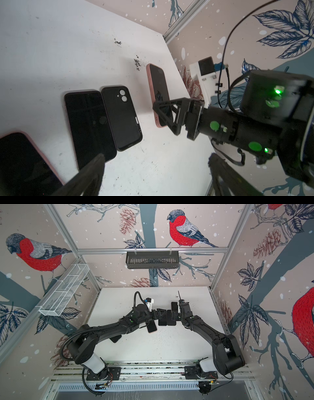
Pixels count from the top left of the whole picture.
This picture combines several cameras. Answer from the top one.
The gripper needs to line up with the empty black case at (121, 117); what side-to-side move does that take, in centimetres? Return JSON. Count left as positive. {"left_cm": 8.6}
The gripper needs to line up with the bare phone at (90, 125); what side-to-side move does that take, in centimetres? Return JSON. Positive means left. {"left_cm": 13.4}
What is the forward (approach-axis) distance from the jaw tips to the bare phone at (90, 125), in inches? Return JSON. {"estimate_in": 4.7}
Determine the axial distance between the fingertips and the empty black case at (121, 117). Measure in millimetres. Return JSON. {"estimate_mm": 169}
